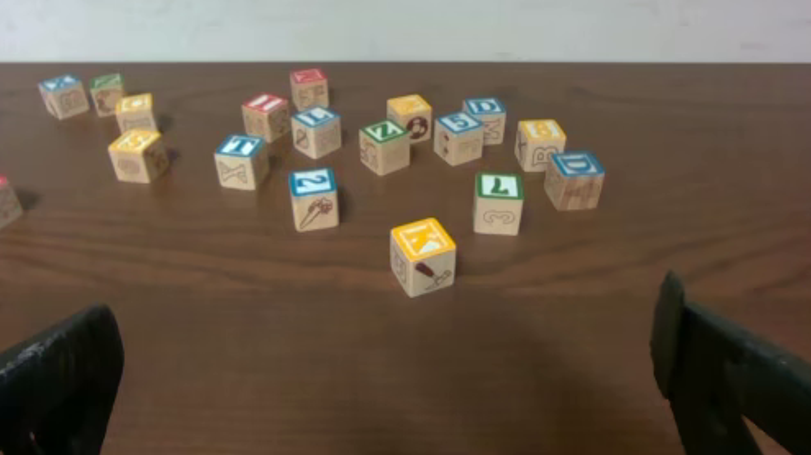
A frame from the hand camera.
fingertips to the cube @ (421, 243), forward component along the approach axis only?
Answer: Roughly 19.1 cm ahead of the tips.
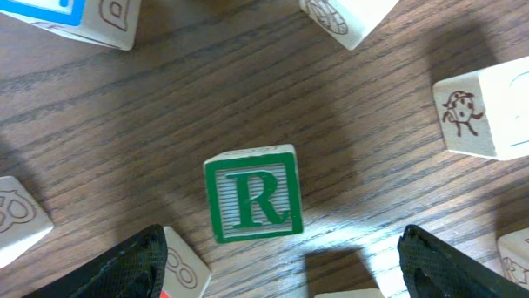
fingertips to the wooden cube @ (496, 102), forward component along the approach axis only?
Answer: Roughly 1.4 cm ahead of the tips.
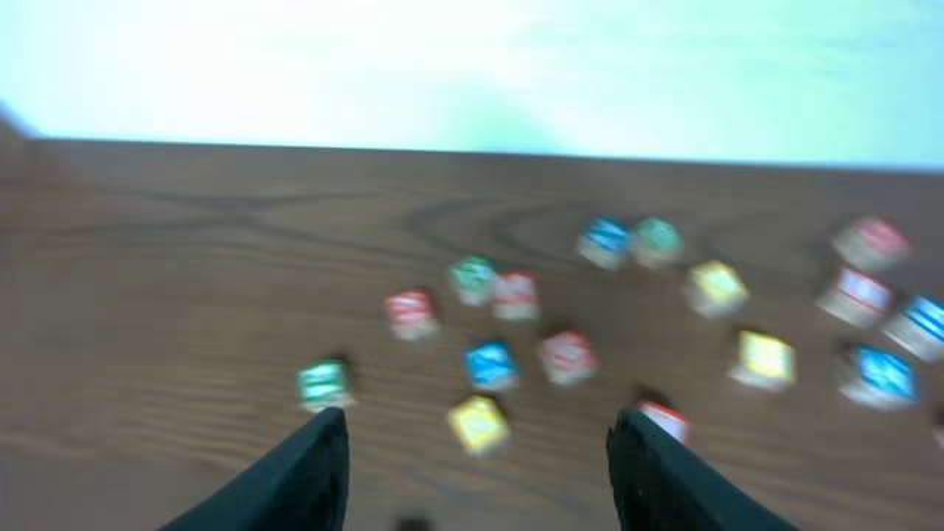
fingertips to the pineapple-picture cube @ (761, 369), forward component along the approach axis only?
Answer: Roughly 22.6 cm ahead of the tips.
